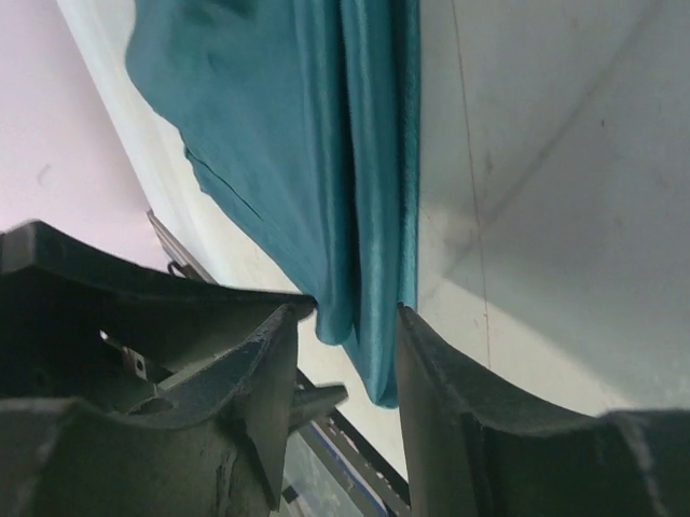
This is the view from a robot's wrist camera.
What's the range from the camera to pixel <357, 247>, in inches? about 6.8 inches
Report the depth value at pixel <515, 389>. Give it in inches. about 3.2 inches
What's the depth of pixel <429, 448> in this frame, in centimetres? about 8.4 centimetres
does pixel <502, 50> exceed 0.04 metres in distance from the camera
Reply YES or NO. YES
